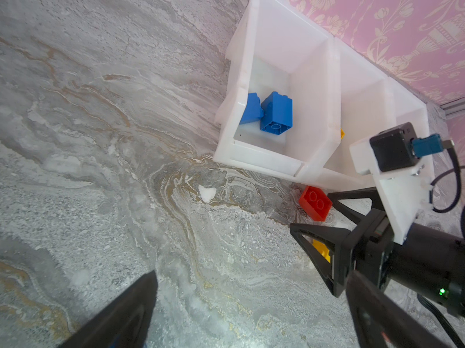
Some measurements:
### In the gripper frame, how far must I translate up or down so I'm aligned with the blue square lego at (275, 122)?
Go 2.7 centimetres up.

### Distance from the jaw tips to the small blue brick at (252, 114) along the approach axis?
19.4 centimetres in the pointing direction.

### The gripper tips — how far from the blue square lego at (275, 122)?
Estimated at 19.2 centimetres.

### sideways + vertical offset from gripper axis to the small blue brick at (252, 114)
Move the gripper 0.4 centimetres to the right and 3.6 centimetres up.

